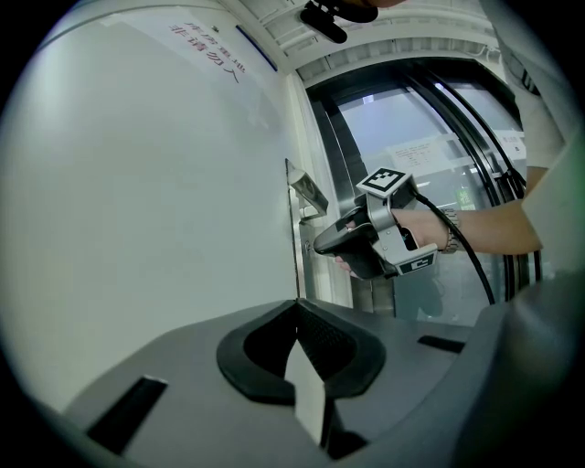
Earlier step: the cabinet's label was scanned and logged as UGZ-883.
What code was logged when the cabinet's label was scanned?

UGZ-883

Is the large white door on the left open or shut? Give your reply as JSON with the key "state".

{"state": "shut"}

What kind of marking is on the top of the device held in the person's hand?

It has a square black-and-white marker with a blocky pattern.

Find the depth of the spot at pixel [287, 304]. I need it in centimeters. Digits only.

9.4

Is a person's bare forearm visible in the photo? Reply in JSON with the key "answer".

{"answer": "yes"}

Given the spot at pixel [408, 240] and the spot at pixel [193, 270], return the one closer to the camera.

spot at pixel [193, 270]

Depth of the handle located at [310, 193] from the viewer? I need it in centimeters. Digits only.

18.7

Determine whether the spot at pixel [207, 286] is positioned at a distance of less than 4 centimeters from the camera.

no

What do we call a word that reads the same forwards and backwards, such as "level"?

A word that reads the same in both directions is called a palindrome.

